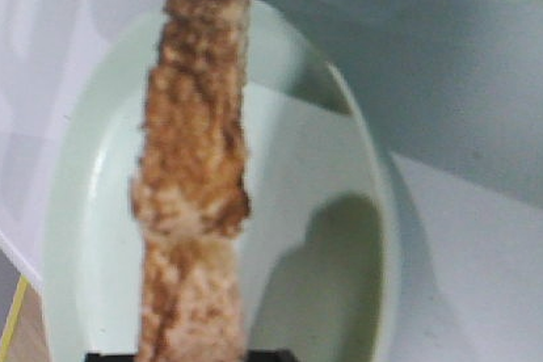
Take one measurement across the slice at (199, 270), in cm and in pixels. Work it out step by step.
True size: about 1.3 cm
Edge pixels: (142, 270), (236, 270)
Size in pixels = 236 - 142 = 94 px
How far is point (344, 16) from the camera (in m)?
0.205
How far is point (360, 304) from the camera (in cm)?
18.9
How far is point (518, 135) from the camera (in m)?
0.165
